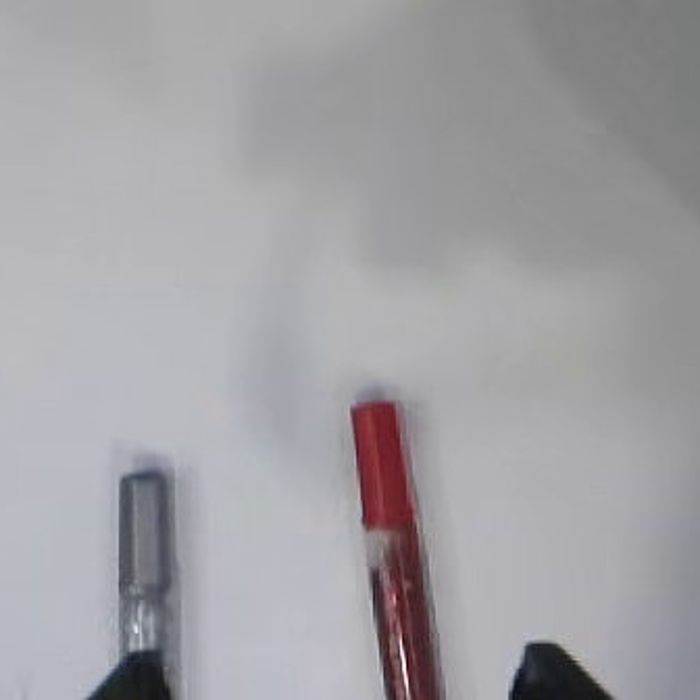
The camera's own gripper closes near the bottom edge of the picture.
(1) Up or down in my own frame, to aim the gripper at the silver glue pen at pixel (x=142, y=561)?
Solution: Move down.
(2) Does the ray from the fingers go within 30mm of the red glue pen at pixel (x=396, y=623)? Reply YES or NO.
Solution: NO.
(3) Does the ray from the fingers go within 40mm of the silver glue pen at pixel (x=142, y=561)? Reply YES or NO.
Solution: NO.
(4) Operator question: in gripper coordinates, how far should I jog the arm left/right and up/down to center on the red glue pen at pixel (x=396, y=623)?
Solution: Move the gripper 1.8cm right and 7.2cm down.
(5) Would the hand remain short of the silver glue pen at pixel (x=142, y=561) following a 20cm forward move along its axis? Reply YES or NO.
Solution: NO.
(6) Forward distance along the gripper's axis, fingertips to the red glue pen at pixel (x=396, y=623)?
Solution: Around 11.9cm to go.
